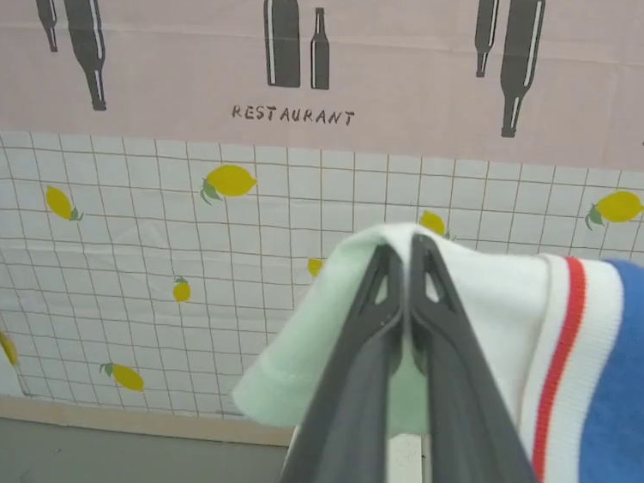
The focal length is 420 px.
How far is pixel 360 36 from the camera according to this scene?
0.541 metres

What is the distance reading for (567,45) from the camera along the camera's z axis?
50.0 centimetres

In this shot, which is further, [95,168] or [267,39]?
[95,168]

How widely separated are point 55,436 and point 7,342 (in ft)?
0.737

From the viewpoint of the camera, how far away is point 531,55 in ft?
1.683

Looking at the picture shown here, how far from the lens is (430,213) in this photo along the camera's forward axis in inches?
24.61

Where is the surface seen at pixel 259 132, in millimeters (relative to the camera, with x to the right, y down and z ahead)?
(-89, -158, 617)

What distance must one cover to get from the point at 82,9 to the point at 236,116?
0.238 meters

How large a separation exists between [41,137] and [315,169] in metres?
0.411

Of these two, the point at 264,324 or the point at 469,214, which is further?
the point at 264,324

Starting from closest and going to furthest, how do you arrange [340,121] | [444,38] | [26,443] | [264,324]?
[444,38] → [340,121] → [264,324] → [26,443]

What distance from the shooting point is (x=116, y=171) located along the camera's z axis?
678 millimetres

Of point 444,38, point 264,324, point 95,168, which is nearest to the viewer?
point 444,38

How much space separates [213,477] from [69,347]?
1.176ft

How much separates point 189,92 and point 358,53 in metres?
0.243

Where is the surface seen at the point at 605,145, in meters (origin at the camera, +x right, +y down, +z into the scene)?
(0.409, -0.139, 0.541)

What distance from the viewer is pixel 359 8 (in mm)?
527

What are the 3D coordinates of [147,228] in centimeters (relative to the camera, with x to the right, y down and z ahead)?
(-27.2, -2.2, 71.2)

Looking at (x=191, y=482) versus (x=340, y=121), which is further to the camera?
(x=191, y=482)

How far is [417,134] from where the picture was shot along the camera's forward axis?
581 mm

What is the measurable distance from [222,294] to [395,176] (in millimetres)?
356

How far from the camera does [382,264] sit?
0.093m

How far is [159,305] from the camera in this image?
2.536 ft
